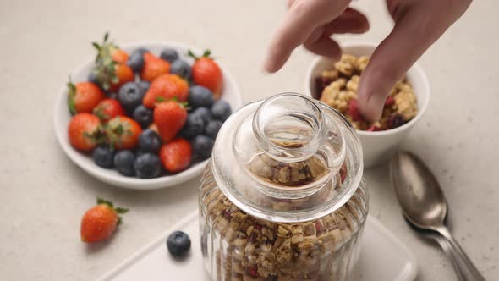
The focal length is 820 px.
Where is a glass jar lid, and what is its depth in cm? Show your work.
Location: (287, 159)
Endpoints: (212, 156), (361, 162)
Apparent span = √((361 - 212)² + (162 - 156)²) = 149 px
Physical span ≈ 9.8 cm
Depth = focal length × physical span / apparent span = 820 × 9.8 / 149 = 53.9 cm
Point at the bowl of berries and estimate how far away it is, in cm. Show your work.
Location: (144, 113)
Endpoints: (56, 132), (237, 91)
Apparent span = √((237 - 56)² + (132 - 91)²) = 186 px
Physical span ≈ 16.5 cm
Depth = focal length × physical span / apparent span = 820 × 16.5 / 186 = 72.7 cm
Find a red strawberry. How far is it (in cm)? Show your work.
Location: (112, 66)
Endpoints: (104, 35), (118, 89)
Apparent span = √((118 - 104)² + (89 - 35)²) = 56 px
Physical span ≈ 5.0 cm
Depth = focal length × physical span / apparent span = 820 × 5.0 / 56 = 73.2 cm
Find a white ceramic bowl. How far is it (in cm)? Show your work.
Location: (113, 173)
Endpoints: (64, 151), (235, 82)
Apparent span = √((235 - 64)² + (151 - 82)²) = 184 px
Physical span ≈ 15.9 cm
Depth = focal length × physical span / apparent span = 820 × 15.9 / 184 = 70.9 cm
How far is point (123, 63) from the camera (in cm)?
76.1
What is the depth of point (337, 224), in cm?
56.4
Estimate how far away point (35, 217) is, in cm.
69.1
